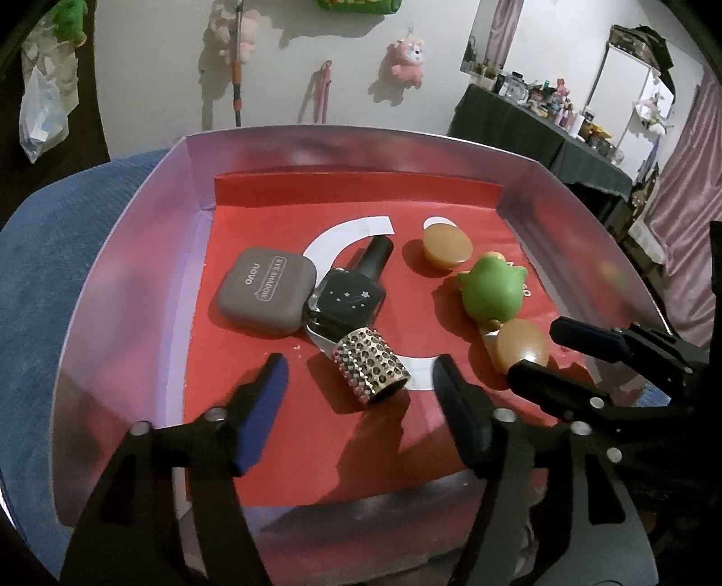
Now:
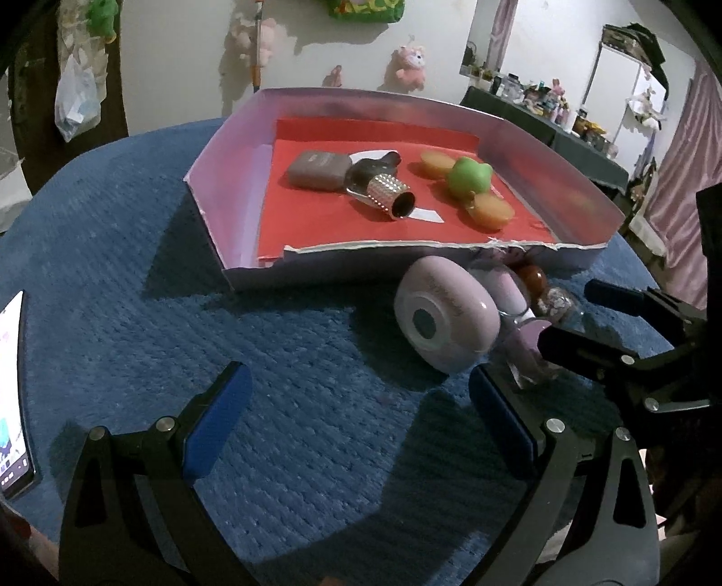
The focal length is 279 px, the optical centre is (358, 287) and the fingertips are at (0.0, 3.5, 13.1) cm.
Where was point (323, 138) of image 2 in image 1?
[286, 201]
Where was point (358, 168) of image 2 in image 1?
[323, 306]
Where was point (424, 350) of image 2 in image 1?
out of view
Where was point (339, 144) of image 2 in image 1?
[307, 210]
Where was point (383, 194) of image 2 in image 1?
[355, 384]
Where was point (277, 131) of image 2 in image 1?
[216, 196]
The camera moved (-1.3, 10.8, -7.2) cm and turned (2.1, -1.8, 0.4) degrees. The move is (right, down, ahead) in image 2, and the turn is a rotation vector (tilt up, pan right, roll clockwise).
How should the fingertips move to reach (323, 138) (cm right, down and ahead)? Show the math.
Same point in image 1: (286, 201)
Lens distortion: too large to triangulate
Estimated depth ~ 28.0 cm
Right of the camera ~ -3.9 cm
Down from the camera ~ -16.8 cm
From the fingertips = (right, down, depth) - fingertips = (-3.9, -16.8, 28.0) - (0.0, 3.5, 13.1) = (-3.9, -20.3, 14.9) cm
Is that point where the fingertips would close? no
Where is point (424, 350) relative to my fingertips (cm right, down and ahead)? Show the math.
Same point in image 1: out of view, so can't triangulate
Estimated depth ~ 11.8 cm
Right of the camera = (x - centre x) * depth / focal length = (424 - 358) * 11.8 / 279 = 2.8 cm
Down from the camera = (y - centre y) * depth / focal length = (350 - 287) * 11.8 / 279 = 2.7 cm
From the fingertips = (right, down, depth) - fingertips = (2.8, 2.7, 11.8) - (0.0, 3.5, 13.1) = (2.8, -0.8, -1.3) cm
Is that point where the fingertips would close? maybe
